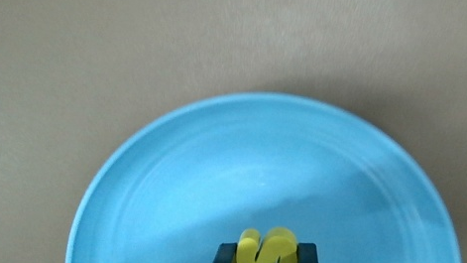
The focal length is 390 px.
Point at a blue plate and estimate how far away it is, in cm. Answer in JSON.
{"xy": [233, 163], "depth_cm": 19.9}
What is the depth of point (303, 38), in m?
0.199
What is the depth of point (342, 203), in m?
0.202
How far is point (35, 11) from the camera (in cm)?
20.1
